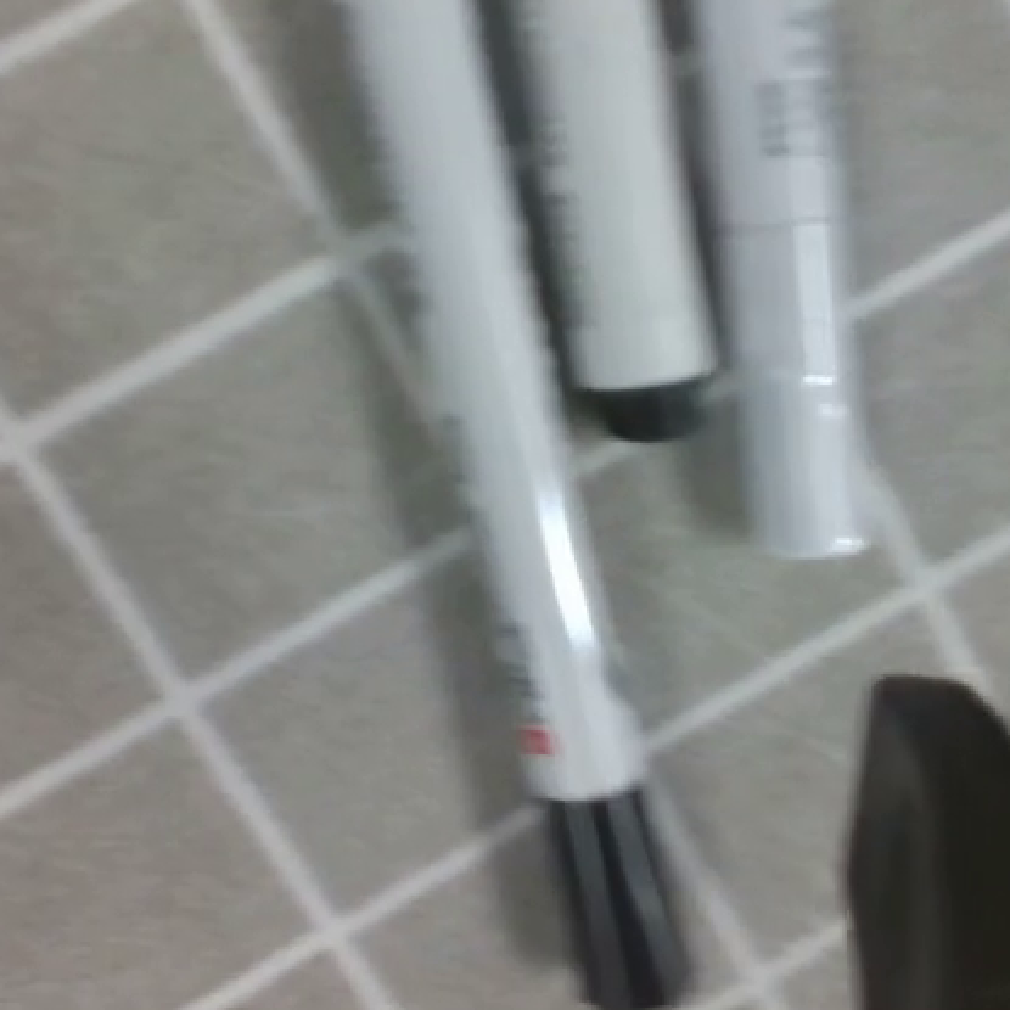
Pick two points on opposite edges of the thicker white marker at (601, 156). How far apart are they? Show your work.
True span ≈ 1.6 cm
Edges: (540, 166), (677, 144)
Apparent span = sqrt((677 - 540)^2 + (166 - 144)^2) = 139 px
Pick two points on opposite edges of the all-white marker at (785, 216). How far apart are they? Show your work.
True span ≈ 1.5 cm
Edges: (718, 222), (839, 212)
Apparent span = sqrt((839 - 718)^2 + (222 - 212)^2) = 121 px
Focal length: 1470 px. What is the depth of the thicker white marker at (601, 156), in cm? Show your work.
Distance from the camera = focal length * true span / apparent span = 1470 * 1.6 / 139 = 16.9 cm
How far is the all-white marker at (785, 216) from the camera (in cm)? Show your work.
Distance from the camera = focal length * true span / apparent span = 1470 * 1.5 / 121 = 18.2 cm
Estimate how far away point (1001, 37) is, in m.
0.189
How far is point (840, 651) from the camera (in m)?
0.200
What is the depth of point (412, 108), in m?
0.170
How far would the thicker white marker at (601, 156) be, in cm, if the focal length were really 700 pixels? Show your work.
Distance from the camera = focal length * true span / apparent span = 700 * 1.6 / 139 = 8.1 cm
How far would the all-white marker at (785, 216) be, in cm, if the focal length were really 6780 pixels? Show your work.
Distance from the camera = focal length * true span / apparent span = 6780 * 1.5 / 121 = 84.0 cm
